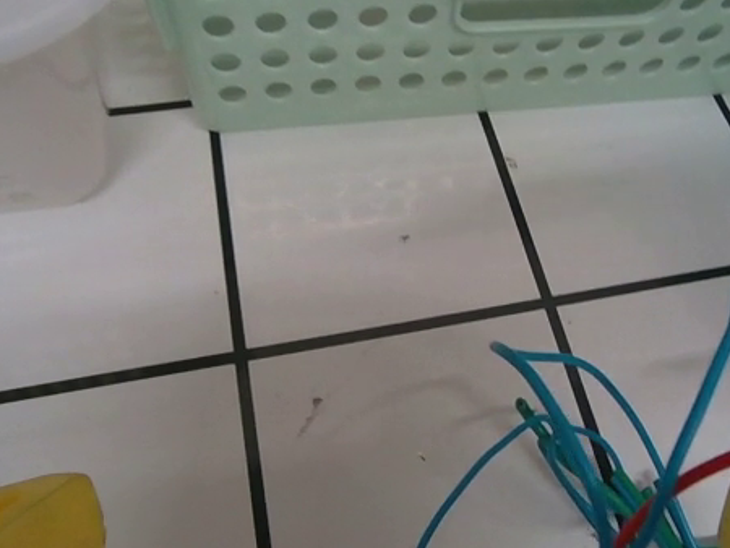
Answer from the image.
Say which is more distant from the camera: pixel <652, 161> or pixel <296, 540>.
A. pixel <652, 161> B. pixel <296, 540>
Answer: A
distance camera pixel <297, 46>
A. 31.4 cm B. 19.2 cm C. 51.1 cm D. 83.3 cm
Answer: B
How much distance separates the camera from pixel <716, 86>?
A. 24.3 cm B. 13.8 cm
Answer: A
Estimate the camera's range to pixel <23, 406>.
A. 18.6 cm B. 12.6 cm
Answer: A
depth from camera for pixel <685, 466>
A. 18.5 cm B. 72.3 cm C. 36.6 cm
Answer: A
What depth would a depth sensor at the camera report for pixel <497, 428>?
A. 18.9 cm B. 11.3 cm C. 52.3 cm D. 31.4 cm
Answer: A
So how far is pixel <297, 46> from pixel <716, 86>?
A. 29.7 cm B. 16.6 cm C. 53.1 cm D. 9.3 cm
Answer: B
